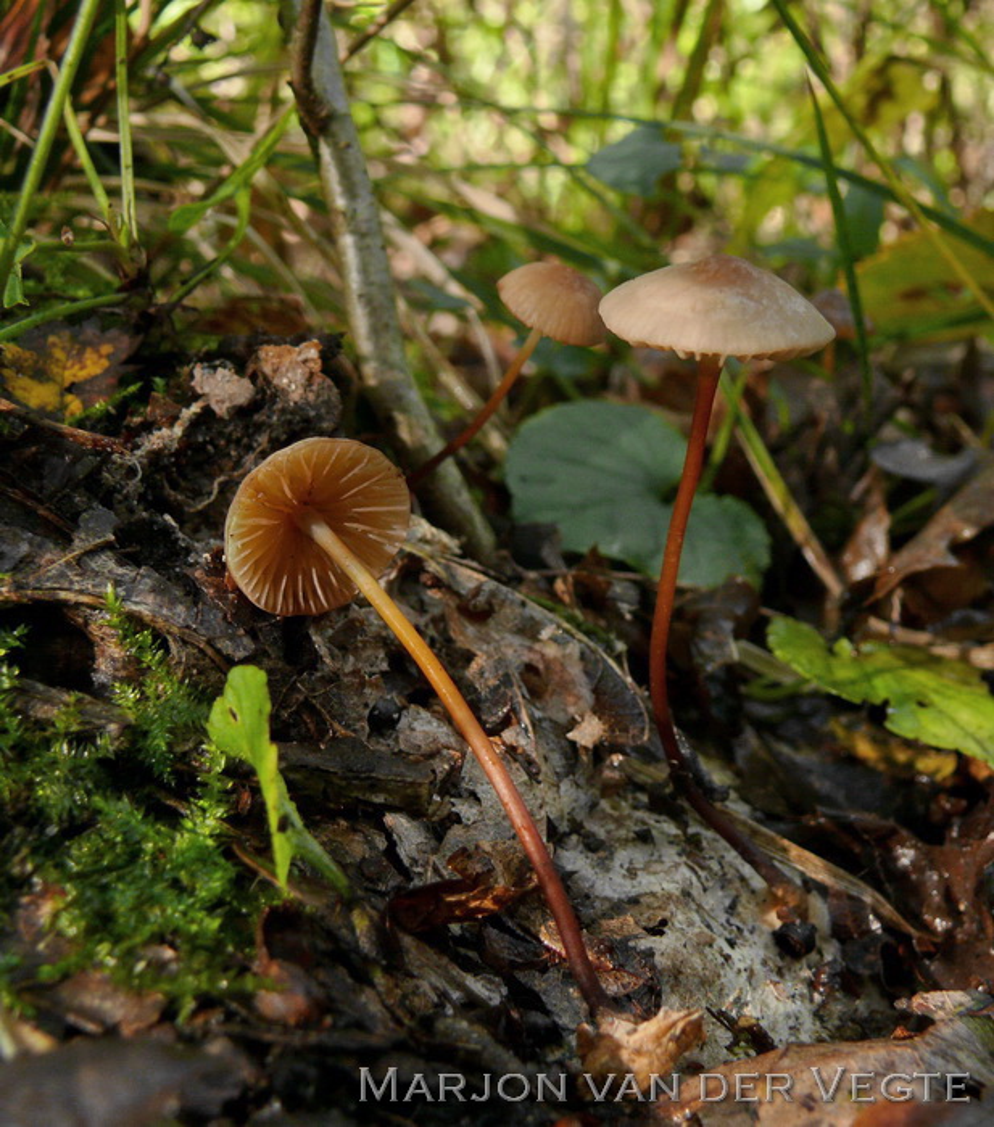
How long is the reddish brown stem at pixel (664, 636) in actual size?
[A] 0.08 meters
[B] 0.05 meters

[A] 0.08 meters

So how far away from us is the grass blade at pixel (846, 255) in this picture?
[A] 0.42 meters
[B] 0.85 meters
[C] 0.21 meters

[C] 0.21 meters

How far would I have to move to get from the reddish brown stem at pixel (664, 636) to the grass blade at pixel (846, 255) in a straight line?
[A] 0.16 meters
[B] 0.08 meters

[B] 0.08 meters

